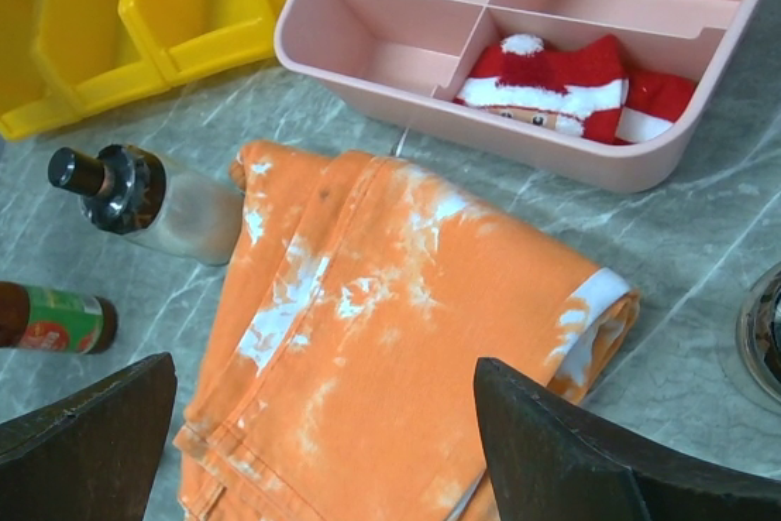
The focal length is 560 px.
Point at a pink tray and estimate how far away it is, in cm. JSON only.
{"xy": [394, 36], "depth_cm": 37.5}
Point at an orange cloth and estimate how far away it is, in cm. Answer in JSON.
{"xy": [337, 493], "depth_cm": 32.7}
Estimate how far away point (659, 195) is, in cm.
29.6
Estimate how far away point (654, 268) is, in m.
0.292
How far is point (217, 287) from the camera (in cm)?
44.3
